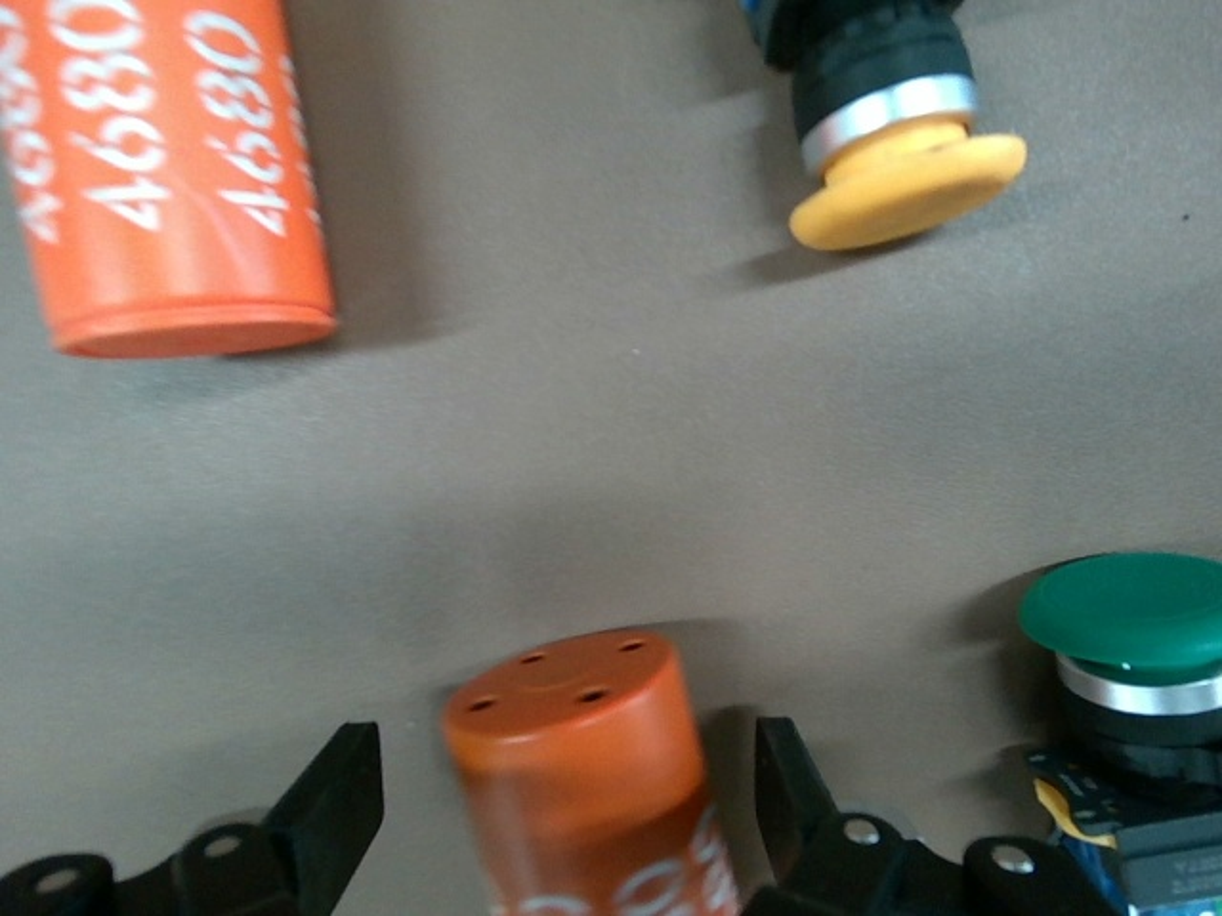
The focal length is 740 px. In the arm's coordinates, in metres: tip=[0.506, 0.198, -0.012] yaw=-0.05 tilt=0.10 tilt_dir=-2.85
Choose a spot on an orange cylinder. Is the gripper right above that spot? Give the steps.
Orange cylinder: at (575, 743)
Spot straight below the gripper: (570, 745)
Gap right in the image ≈ 0.008 m
Gap up in the image ≈ 0.022 m
Image right, in the arm's axes = (cos(yaw), sin(yaw)) = (cos(-0.05), sin(-0.05)) = (0.999, -0.050)
Image up, in the arm's axes = (-sin(yaw), cos(yaw)) = (0.050, 0.999)
Move = gap right * image right + gap up * image up = 0.008 * (0.999, -0.050) + 0.022 * (0.050, 0.999) = (0.009, 0.022) m
New position = tip + move = (0.506, 0.198) + (0.009, 0.022) = (0.515, 0.220) m
Length of the move = sqrt(0.009^2 + 0.022^2) = 0.024 m
Lined up (within 0.02 m)? 0.024 >= 0.02, so no
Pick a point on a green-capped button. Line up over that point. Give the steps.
Green-capped button: at (1131, 611)
Spot straight below the gripper: (570, 745)
Gap right in the image ≈ 0.104 m
Gap up in the image ≈ 0.038 m
Image right, in the arm's axes = (cos(yaw), sin(yaw)) = (cos(-0.05), sin(-0.05)) = (0.999, -0.050)
Image up, in the arm's axes = (-sin(yaw), cos(yaw)) = (0.050, 0.999)
Move = gap right * image right + gap up * image up = 0.104 * (0.999, -0.050) + 0.038 * (0.050, 0.999) = (0.106, 0.033) m
New position = tip + move = (0.506, 0.198) + (0.106, 0.033) = (0.612, 0.231) m
Length of the move = sqrt(0.106^2 + 0.033^2) = 0.111 m
Lined up before moving (within 0.02 m)? 0.111 >= 0.02, so no
